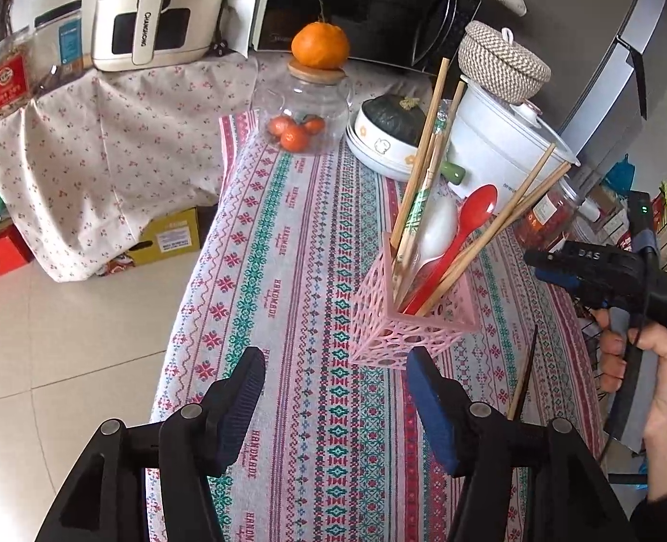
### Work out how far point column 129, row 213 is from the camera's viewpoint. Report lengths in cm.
44.3 centimeters

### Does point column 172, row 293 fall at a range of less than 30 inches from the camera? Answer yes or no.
Yes

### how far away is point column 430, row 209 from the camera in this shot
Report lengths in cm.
22.1 centimeters

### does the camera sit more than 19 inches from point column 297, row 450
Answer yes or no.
No

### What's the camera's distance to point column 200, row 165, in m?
0.547 meters

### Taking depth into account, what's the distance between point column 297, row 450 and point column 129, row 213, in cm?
49.1 centimeters

